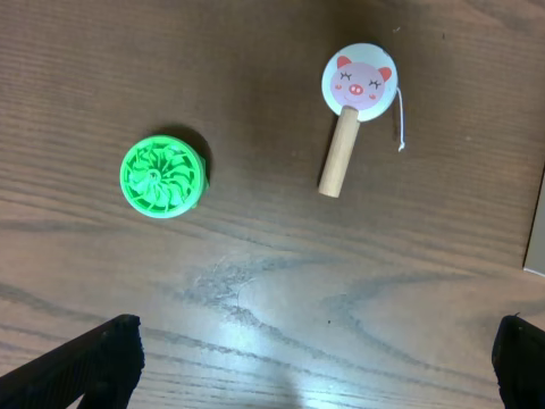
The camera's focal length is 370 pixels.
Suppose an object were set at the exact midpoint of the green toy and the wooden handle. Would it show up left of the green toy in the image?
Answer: no
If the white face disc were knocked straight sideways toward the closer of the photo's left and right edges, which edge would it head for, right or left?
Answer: right
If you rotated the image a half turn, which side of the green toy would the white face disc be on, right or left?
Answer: left
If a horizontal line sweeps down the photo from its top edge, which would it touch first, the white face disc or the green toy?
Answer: the white face disc
